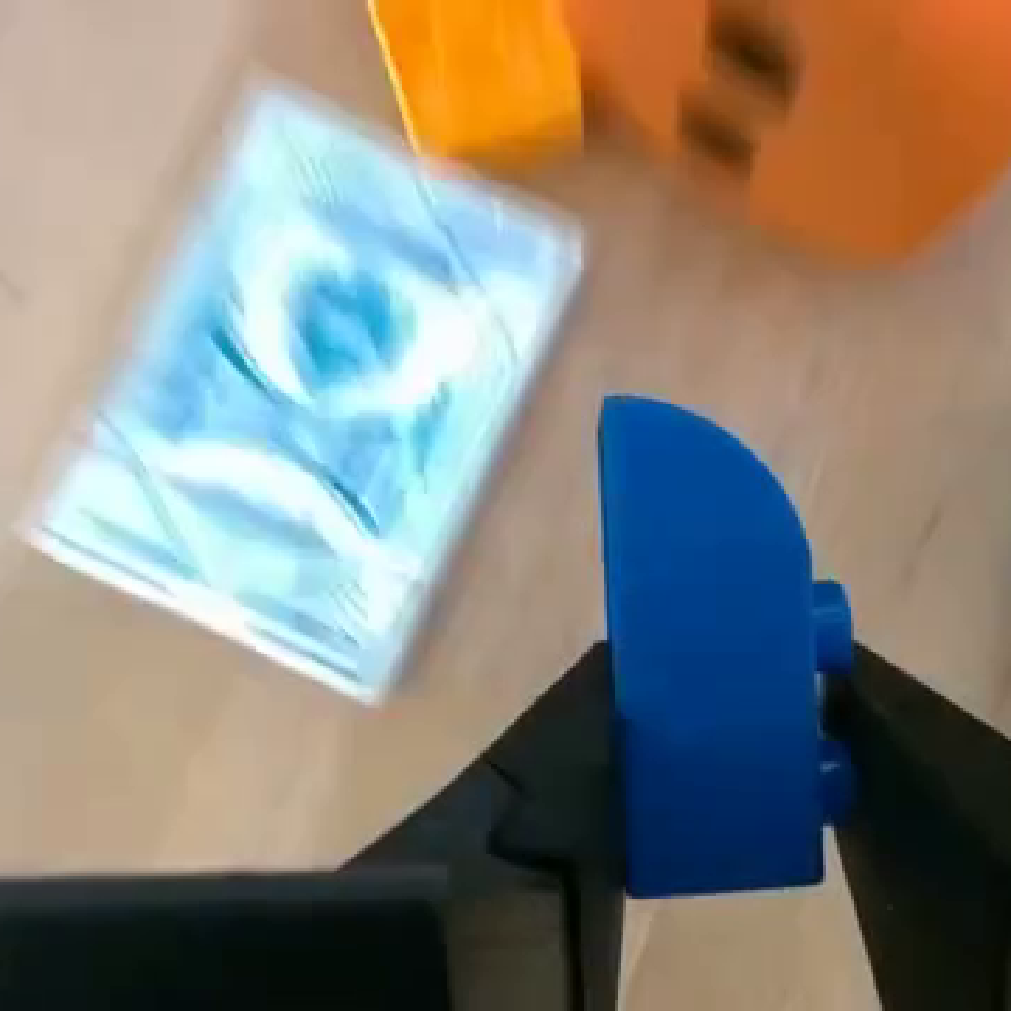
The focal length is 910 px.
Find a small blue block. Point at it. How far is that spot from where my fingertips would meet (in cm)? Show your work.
Where the fingertips would meet: at (717, 673), depth ≈ 11.0 cm
Small blue block: at (734, 782), depth ≈ 8.4 cm
Forward = object depth - fingertip depth = 8.4 - 11.0 = -2.6 cm
Right of the fingertips ≈ -0.1 cm
Down from the fingertips ≈ 0.6 cm
Straight-line distance = √(forward² + right² + down²) = √((-2.6)² + (-0.1)² + 0.6²) = 2.7 cm
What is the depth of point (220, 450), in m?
0.156
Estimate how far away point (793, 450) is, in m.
0.181
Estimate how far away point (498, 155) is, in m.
0.171
